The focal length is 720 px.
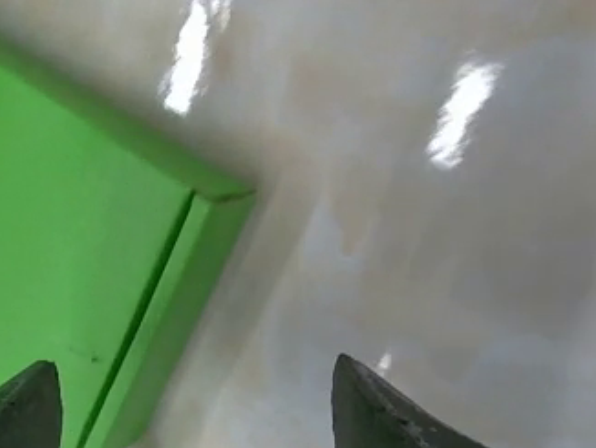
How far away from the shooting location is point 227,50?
174 mm

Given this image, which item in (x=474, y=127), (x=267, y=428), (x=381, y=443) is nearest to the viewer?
(x=381, y=443)

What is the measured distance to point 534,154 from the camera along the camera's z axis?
0.153 m

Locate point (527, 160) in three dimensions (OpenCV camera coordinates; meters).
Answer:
(0.046, -0.013, 0.153)

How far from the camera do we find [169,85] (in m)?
0.181

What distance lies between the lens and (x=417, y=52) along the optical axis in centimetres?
15.9

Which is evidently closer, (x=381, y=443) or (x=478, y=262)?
(x=381, y=443)

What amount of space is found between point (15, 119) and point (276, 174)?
0.215 ft

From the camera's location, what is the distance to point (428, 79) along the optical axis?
0.158 metres

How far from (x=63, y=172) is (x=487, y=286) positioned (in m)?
0.100

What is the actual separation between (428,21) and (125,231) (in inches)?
3.15

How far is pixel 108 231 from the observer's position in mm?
164

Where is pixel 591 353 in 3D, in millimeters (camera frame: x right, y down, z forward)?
(60, 27, 153)

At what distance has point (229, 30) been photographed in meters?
0.173

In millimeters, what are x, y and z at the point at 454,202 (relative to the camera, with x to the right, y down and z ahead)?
(33, -4, 160)

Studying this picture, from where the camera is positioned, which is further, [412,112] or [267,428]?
[267,428]

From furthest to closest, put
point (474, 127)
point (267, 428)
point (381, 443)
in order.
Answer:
point (267, 428), point (474, 127), point (381, 443)

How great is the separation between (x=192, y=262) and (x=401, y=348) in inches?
2.05

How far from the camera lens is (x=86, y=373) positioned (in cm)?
17.1

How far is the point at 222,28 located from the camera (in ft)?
0.570

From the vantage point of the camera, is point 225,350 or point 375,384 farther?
point 225,350

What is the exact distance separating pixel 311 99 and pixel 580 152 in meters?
0.058

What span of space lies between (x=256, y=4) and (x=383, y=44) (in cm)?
3.2
